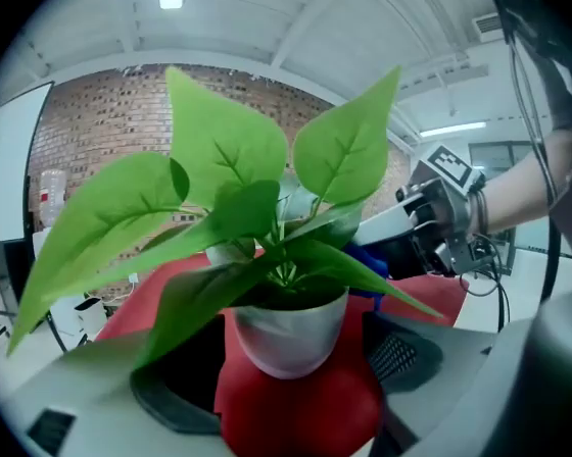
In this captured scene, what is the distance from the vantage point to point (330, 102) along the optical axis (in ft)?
7.327

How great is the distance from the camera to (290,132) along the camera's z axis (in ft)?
6.445

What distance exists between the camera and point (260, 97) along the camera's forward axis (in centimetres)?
174.5

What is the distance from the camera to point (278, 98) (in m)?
1.847

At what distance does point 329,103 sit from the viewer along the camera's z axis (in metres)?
2.233

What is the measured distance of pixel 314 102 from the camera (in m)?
2.101

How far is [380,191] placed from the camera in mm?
2970

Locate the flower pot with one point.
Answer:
[291,338]
